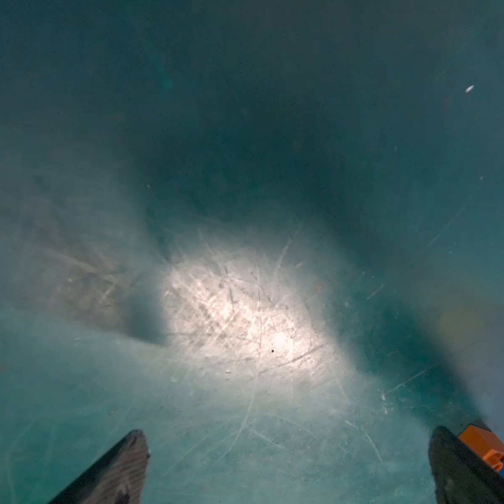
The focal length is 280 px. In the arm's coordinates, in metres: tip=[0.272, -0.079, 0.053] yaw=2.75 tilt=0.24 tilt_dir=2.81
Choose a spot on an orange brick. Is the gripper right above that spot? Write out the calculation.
Orange brick: at (485, 446)
Going straight down, the gripper lands at: (268, 344)
Offset right in the image ≈ 0.141 m
Offset up in the image ≈ -0.097 m
Image right, in the arm's axes = (cos(yaw), sin(yaw)) = (cos(2.75), sin(2.75)) = (-0.924, 0.382)
Image up, in the arm's axes = (-sin(yaw), cos(yaw)) = (-0.382, -0.924)
Move = offset right × image right + offset up × image up = 0.141 × (-0.924, 0.382) + (-0.097) × (-0.382, -0.924) = (-0.093, 0.143) m
Goal = tip + move = (0.272, -0.079) + (-0.093, 0.143) = (0.179, 0.064) m
Distance to move = √((-0.093)² + 0.143²) = 0.171 m
Lined up (within 0.02 m)? 0.171 ≥ 0.02, so no
